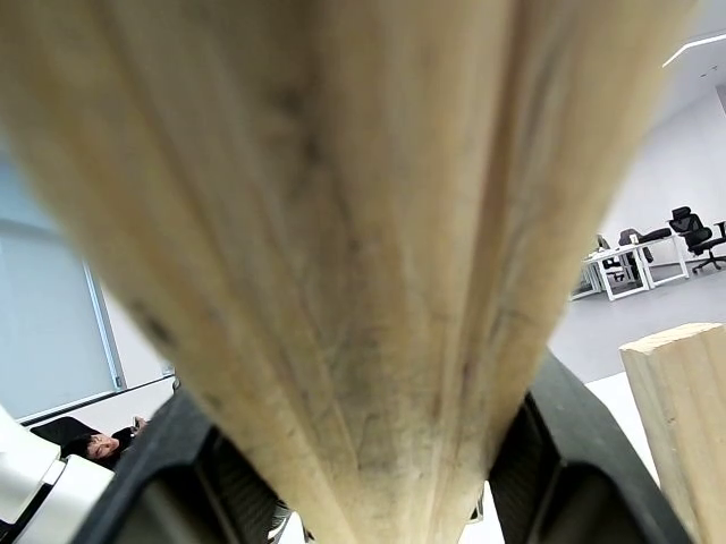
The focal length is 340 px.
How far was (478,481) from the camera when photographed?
6.7 cm

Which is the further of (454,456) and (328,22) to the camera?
(454,456)

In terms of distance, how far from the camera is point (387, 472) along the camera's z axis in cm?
6.2

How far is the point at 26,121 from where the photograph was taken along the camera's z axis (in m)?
0.034

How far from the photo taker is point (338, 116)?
0.119ft

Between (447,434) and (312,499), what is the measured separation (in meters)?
0.030

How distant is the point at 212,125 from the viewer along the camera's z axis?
0.036 m

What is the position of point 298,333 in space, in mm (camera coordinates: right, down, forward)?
(-10, 6, 48)

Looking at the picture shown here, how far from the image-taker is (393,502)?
0.067m

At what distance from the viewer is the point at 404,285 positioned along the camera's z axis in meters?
0.045

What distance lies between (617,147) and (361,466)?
0.198 ft

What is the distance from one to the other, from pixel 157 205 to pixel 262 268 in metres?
0.013

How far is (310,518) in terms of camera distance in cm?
7.1

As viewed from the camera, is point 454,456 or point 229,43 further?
point 454,456

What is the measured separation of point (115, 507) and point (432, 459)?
48mm

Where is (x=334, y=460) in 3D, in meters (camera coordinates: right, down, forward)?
(-0.007, 0.030, 0.060)

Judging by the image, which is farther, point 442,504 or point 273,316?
point 442,504

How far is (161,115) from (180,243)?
0.014 m

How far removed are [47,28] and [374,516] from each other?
0.280 ft

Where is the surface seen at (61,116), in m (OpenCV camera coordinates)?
(-0.032, -0.018, 0.035)

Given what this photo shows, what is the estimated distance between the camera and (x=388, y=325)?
48 mm
